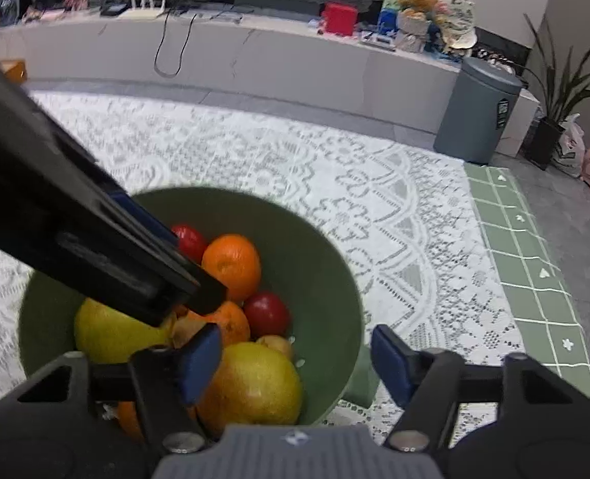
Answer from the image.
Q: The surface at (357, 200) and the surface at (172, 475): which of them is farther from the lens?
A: the surface at (357, 200)
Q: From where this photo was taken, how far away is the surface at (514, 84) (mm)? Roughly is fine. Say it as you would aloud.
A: one thousand one hundred twenty-three millimetres
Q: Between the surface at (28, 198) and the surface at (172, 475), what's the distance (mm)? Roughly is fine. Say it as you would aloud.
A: sixty-one millimetres
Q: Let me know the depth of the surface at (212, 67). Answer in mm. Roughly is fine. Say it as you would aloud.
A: one thousand four hundred sixty-six millimetres
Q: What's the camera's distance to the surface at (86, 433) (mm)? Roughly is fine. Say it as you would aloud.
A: fifty-three millimetres
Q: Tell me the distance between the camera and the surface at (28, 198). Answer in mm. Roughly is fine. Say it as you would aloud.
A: sixty-six millimetres
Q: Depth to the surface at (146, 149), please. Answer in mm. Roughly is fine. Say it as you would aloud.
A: four hundred thirty-six millimetres
